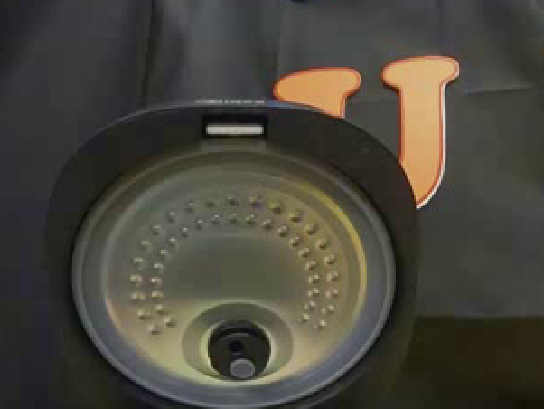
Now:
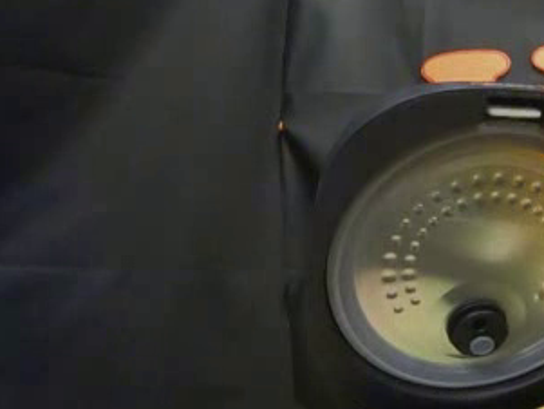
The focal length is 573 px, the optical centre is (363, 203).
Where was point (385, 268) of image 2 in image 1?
[133, 291]
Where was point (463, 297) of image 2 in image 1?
[220, 319]
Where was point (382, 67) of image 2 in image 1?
[236, 89]
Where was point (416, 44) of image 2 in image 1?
[271, 64]
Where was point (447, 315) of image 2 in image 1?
[206, 337]
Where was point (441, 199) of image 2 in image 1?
[177, 221]
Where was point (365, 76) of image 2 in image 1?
[219, 97]
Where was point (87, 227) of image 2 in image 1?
out of view
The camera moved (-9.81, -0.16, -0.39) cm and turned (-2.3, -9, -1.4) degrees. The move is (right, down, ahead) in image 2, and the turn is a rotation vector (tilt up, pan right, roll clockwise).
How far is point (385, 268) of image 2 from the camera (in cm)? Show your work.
Match in image 1: (133, 291)
Lens distortion: too large to triangulate
Depth by eye ≈ 33.9 cm
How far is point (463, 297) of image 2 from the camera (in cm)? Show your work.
Match in image 1: (220, 319)
Lens distortion: too large to triangulate
Depth by eye ≈ 35.4 cm
